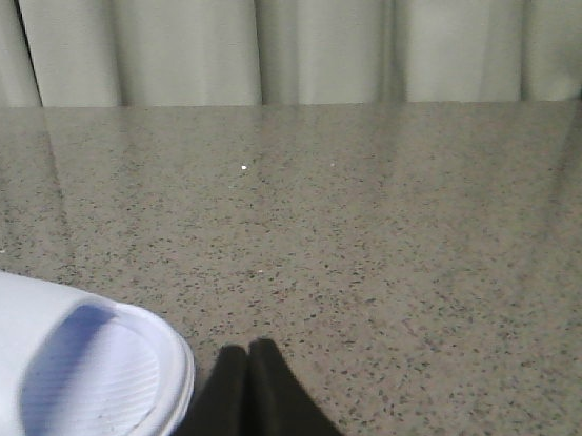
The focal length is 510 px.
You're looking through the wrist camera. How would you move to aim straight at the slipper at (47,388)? Approximately 6.9 cm left and 3.8 cm down.
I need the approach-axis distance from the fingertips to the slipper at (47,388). About 5.1 cm, forward only.
